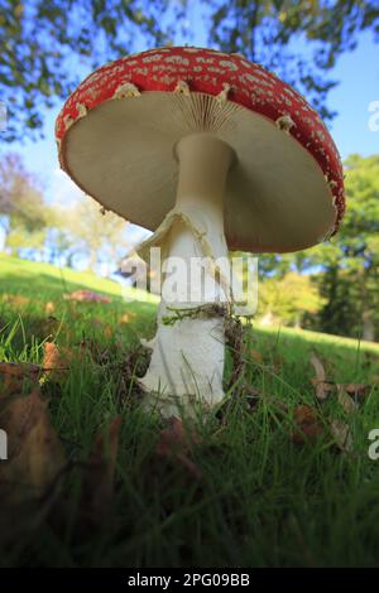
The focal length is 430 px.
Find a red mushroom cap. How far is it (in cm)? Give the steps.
Pixel: (200, 82)
Edge pixels: (71, 95), (336, 150)
Size in the image = sqrt((336 - 71)**2 + (150 - 95)**2) = 271 px
Real size ~ 12.1 cm
Distance = focal length * real size / size in the image = 430 * 12.1 / 271 = 19.2 cm
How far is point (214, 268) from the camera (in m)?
0.232
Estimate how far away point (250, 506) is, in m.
0.136
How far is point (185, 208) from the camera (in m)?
0.243
